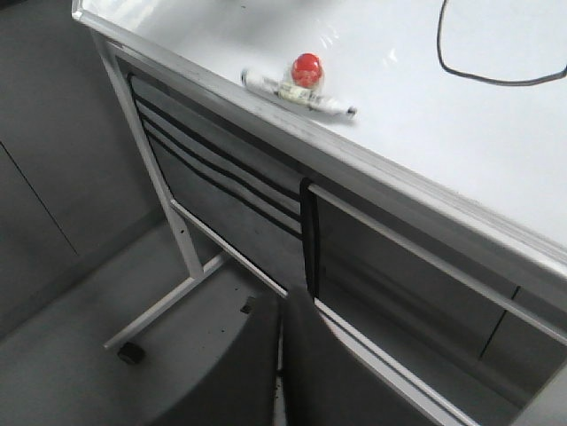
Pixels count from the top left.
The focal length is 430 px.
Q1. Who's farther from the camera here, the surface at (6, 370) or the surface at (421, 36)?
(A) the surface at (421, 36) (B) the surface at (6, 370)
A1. (B) the surface at (6, 370)

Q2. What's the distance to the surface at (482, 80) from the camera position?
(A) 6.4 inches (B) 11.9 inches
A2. (B) 11.9 inches

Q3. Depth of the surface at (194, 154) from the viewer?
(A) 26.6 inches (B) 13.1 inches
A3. (A) 26.6 inches

